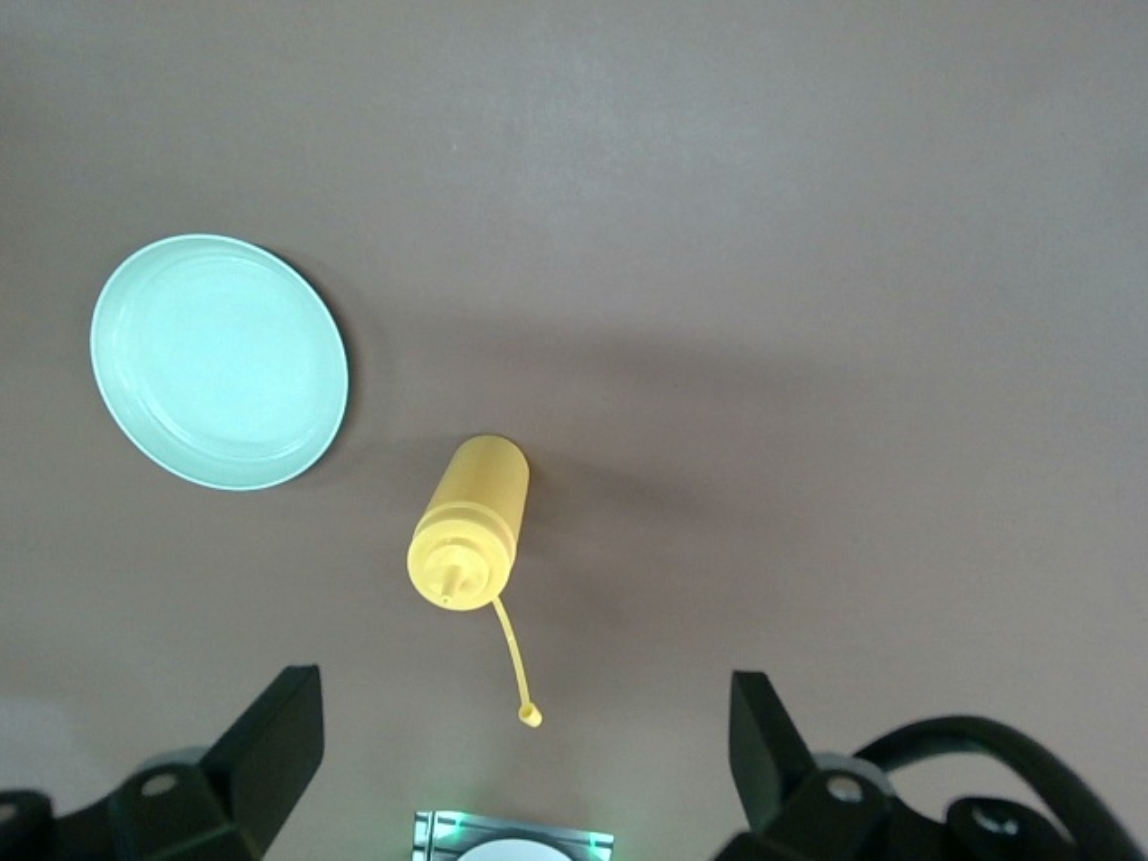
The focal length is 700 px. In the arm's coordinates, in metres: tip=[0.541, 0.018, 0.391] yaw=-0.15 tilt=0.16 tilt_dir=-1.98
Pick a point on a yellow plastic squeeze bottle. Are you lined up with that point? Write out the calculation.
Yellow plastic squeeze bottle: pixel (463, 546)
Going straight down, the gripper lands at: (580, 374)
Offset right in the image ≈ -0.062 m
Offset up in the image ≈ -0.069 m
Image right, in the arm's axes = (cos(yaw), sin(yaw)) = (cos(-0.15), sin(-0.15)) = (0.989, -0.149)
Image up, in the arm's axes = (-sin(yaw), cos(yaw)) = (0.149, 0.989)
Move = offset right · image right + offset up · image up = -0.062 · (0.989, -0.149) + (-0.069) · (0.149, 0.989) = (-0.072, -0.059) m
Target = tip + move = (0.541, 0.018) + (-0.072, -0.059) = (0.469, -0.041) m
Length of the move = √((-0.072)² + (-0.059)²) = 0.093 m
Lined up (within 0.02 m)? 0.093 ≥ 0.02, so no
